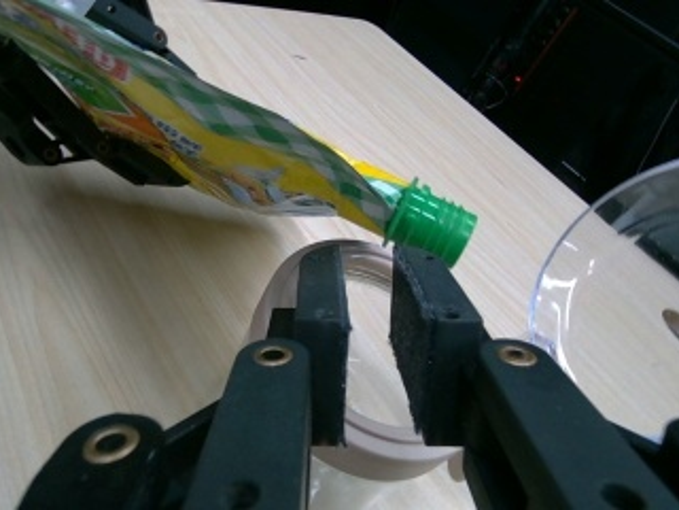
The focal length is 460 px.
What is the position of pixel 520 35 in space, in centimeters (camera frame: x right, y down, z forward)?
(72.9, -88.4, 186.7)

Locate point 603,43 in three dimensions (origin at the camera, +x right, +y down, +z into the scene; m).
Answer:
(0.945, -0.757, 1.667)

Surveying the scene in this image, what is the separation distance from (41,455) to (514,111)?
202.3cm

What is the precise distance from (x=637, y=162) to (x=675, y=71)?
2.712ft

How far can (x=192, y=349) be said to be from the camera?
0.221 m

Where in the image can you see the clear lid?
(669,296)

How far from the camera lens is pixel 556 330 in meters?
0.153

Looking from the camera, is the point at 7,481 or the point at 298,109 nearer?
the point at 7,481

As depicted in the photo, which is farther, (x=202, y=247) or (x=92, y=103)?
(x=202, y=247)

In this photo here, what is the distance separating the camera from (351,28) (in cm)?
61.5

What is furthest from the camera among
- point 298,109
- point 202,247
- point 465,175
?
point 465,175

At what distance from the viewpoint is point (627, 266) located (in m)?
0.152

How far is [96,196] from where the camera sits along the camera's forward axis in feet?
0.850

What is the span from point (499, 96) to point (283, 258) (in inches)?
74.02

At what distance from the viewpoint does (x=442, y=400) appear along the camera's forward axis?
0.079m

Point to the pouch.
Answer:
(196, 132)

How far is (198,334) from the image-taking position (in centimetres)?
22.8

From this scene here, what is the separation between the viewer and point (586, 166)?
1.805 m

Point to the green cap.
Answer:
[429, 224]

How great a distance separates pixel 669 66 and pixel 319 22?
2.687 ft
